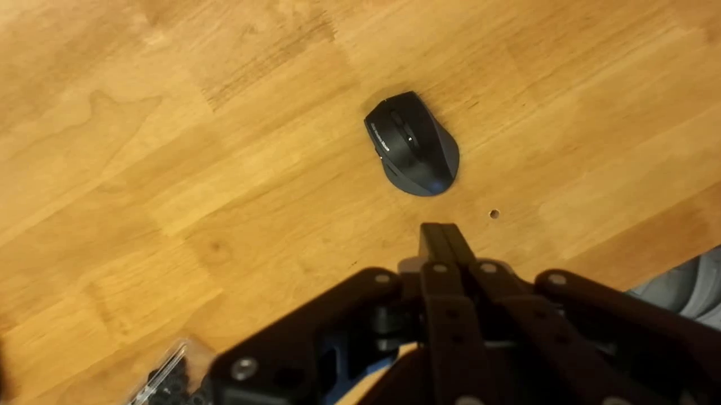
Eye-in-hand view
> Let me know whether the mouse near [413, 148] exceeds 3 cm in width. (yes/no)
Yes
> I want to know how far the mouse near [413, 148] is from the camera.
Its depth is about 369 mm.
